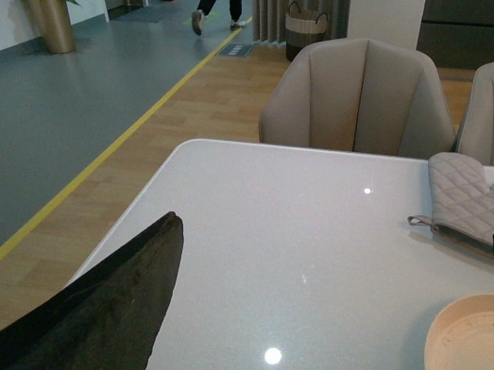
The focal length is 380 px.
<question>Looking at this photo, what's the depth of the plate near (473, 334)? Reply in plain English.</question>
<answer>From the viewpoint of this photo, the plate near (473, 334) is 44.5cm away.</answer>
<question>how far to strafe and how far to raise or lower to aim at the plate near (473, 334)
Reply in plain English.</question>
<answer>Depth aside, aligning with the plate near (473, 334) needs a move of 19.6cm right and 34.4cm down.</answer>
